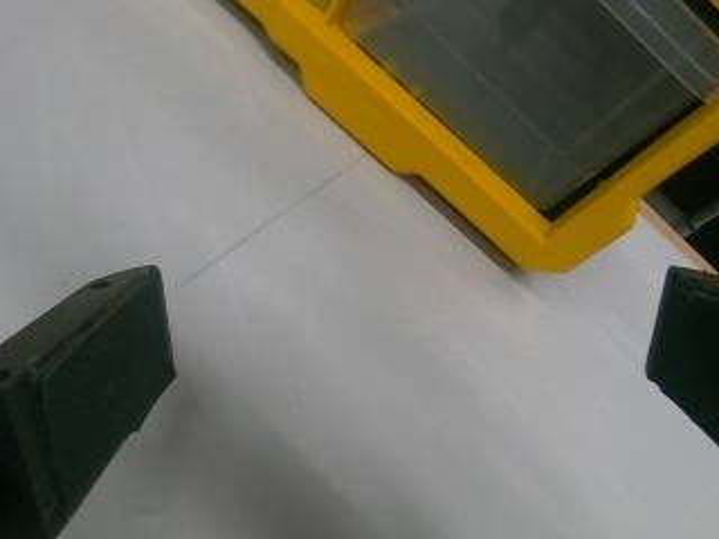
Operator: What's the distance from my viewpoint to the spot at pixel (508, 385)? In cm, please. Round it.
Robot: 17 cm
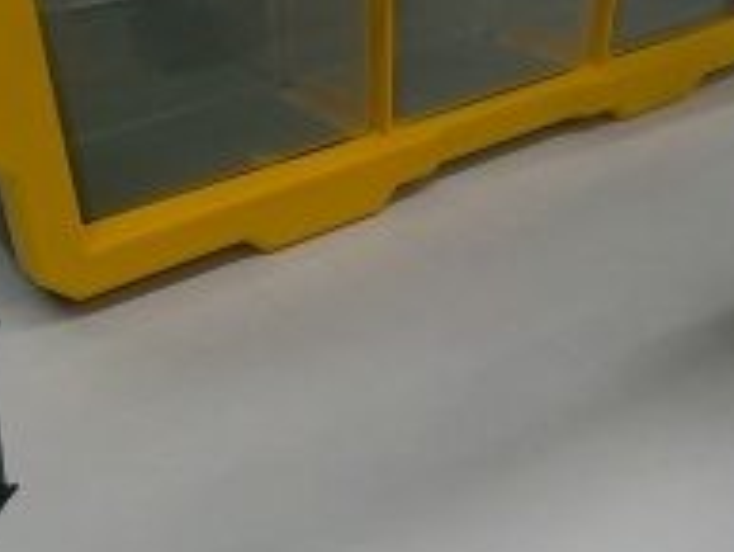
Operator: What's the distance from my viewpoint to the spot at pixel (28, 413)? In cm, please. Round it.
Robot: 21 cm
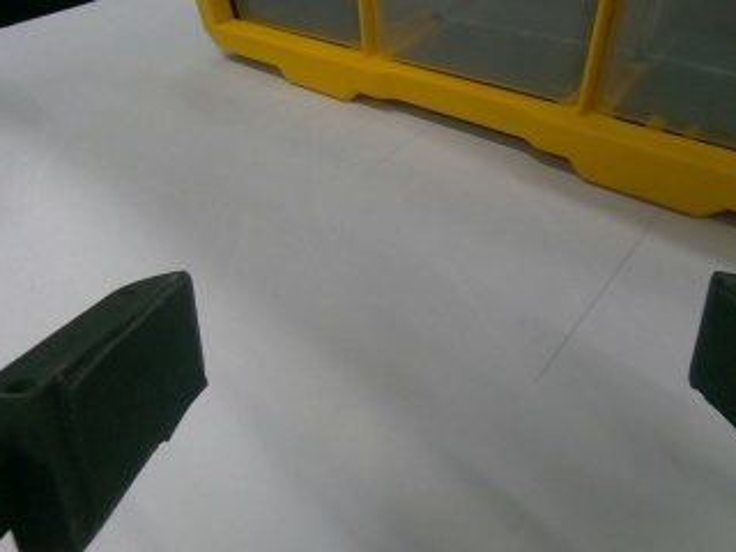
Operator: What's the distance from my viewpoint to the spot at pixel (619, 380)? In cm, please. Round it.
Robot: 15 cm
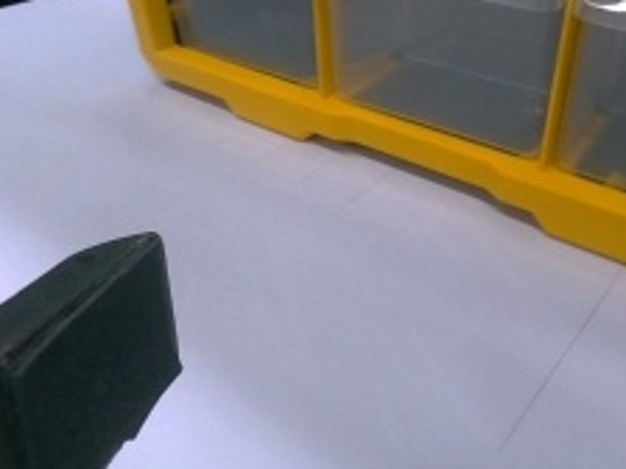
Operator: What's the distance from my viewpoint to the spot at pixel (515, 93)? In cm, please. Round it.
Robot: 24 cm
